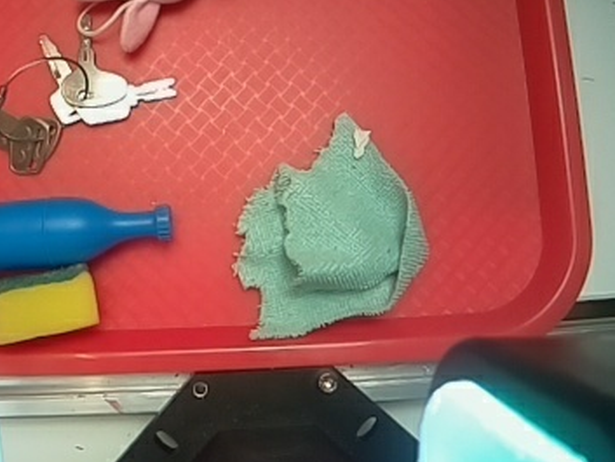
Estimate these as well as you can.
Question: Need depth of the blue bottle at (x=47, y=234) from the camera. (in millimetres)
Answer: 263 mm, roughly.

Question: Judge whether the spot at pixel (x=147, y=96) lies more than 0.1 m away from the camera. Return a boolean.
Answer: true

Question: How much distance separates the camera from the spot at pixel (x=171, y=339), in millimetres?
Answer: Estimated at 288 mm.

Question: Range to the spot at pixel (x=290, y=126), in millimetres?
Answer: Maybe 308 mm.

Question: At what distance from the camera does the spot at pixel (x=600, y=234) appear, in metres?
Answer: The spot at pixel (x=600, y=234) sits about 0.348 m away.

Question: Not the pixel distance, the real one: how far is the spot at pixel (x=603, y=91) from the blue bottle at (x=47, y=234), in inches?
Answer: About 12.5 in, straight-line.

